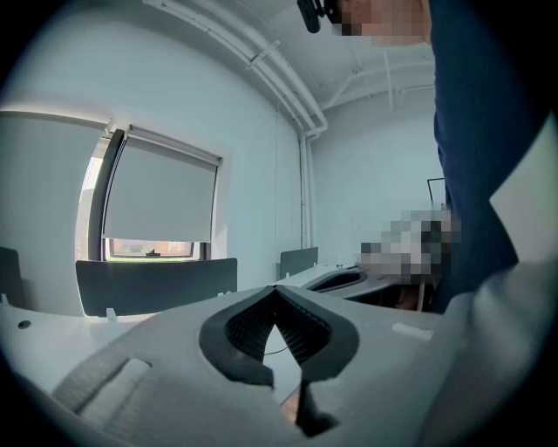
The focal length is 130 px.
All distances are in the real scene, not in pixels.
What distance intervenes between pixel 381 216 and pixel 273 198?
1.342 m

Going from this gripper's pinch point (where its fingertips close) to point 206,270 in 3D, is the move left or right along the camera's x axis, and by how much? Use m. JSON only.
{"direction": "left", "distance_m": 0.387}

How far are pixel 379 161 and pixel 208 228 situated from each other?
2.129m

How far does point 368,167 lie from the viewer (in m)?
1.509

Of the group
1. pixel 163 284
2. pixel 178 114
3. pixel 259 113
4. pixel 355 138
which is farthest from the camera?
pixel 355 138

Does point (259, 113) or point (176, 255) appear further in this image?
point (259, 113)

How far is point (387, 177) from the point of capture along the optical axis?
1366mm

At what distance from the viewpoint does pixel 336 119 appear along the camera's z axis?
1797 mm

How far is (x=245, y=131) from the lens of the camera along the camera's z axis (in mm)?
1031

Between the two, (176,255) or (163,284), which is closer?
(163,284)

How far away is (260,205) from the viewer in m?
1.106

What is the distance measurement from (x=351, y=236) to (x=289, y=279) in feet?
3.382

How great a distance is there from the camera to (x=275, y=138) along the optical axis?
138.5 cm

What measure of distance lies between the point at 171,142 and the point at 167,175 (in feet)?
0.764

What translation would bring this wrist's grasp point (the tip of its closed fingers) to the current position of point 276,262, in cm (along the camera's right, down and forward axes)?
(-2.4, 33.2, 110.7)

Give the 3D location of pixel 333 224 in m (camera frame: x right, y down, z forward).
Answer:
(0.748, 0.040, 1.710)

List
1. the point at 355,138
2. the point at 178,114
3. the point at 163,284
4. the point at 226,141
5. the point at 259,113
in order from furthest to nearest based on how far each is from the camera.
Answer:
the point at 355,138
the point at 259,113
the point at 226,141
the point at 178,114
the point at 163,284

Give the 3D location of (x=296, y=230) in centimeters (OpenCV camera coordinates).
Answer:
(20.7, 10.8, 154.2)

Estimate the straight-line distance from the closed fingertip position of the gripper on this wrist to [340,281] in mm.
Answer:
87

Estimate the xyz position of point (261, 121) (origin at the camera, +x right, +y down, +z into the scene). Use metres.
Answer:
(-0.186, -1.072, 1.205)

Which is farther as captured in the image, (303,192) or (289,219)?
(303,192)

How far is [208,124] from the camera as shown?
761 mm

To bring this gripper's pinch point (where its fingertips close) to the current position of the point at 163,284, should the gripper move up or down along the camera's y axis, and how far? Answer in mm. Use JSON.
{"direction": "down", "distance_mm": 227}

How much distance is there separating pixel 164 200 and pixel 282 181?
1095 millimetres

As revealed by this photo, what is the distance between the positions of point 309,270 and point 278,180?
1.049m

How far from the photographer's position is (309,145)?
6.465ft

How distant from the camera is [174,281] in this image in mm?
488
